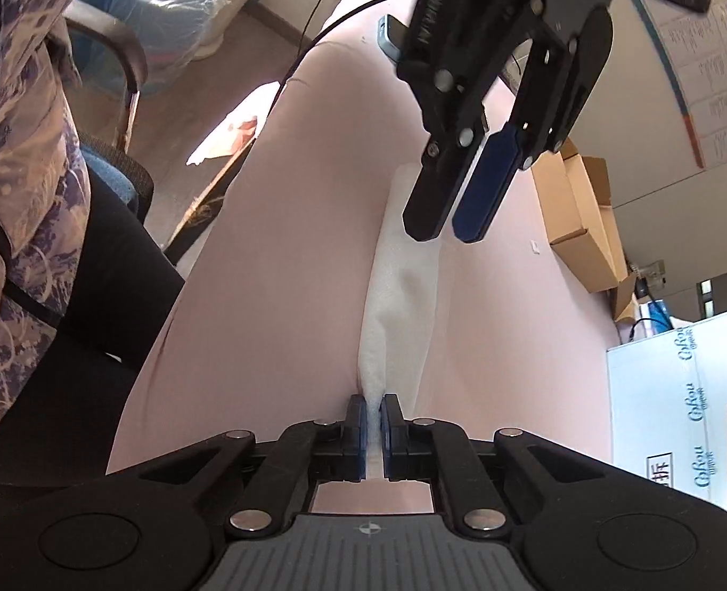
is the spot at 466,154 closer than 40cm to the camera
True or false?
true
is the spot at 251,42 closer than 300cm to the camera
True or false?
true
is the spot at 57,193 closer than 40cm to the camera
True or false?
true
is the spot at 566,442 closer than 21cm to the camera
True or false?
false
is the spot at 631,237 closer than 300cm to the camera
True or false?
true
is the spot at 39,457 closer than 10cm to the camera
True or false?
false
